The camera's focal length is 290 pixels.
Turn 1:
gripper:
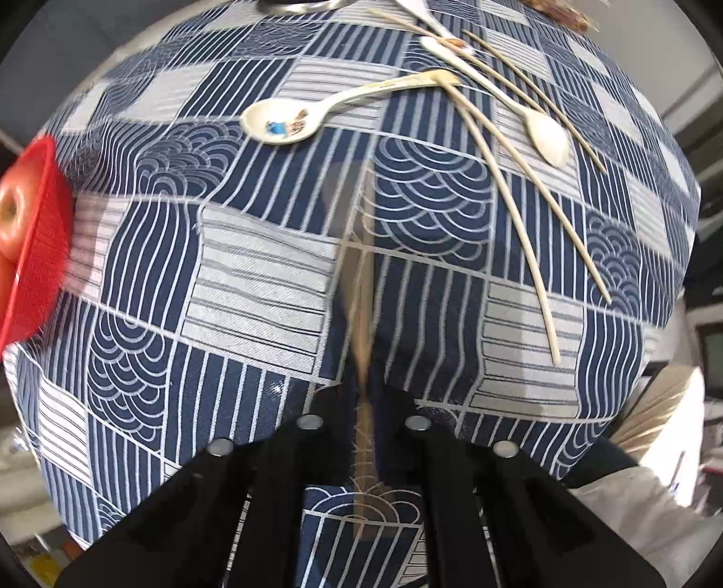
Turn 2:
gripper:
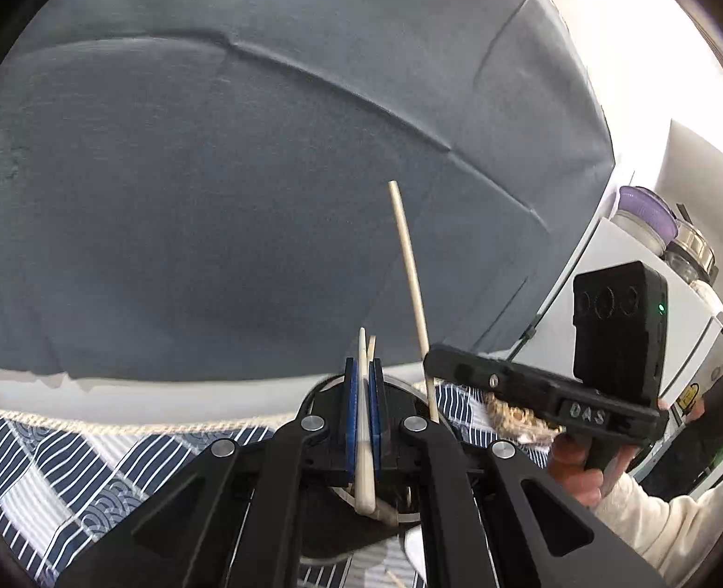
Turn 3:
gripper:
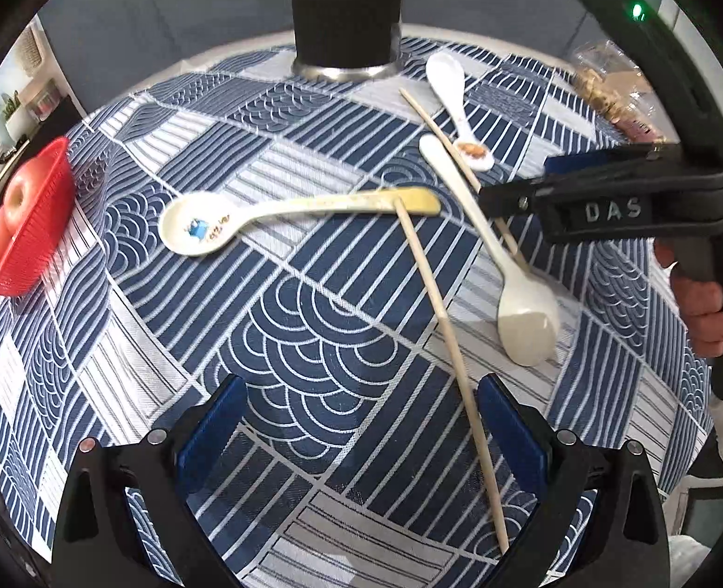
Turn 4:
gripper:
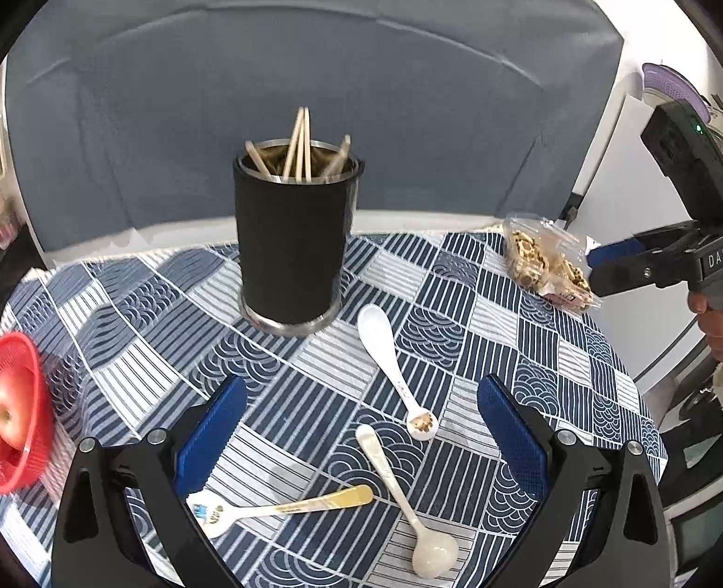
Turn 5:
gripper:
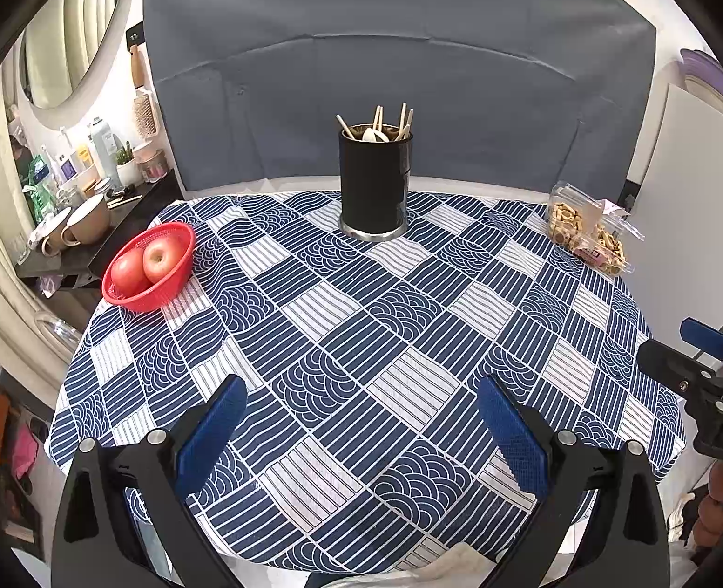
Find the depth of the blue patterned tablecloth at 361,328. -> 332 mm
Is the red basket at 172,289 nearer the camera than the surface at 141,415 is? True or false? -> False
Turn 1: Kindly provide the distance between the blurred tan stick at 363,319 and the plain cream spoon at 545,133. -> 177 mm
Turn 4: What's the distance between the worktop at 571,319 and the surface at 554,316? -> 44 mm
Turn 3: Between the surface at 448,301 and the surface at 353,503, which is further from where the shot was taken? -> The surface at 448,301
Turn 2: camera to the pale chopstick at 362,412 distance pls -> 88 mm
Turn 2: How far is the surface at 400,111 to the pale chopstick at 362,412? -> 211 mm
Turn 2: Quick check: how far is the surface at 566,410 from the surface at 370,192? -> 207 mm
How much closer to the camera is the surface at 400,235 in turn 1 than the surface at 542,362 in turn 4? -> 179 mm
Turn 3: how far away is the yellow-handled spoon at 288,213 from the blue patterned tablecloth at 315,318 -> 55 mm
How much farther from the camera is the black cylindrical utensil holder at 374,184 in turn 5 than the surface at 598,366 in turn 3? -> 257 mm
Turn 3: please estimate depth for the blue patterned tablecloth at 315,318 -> 126 mm
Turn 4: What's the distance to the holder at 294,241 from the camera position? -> 206 mm
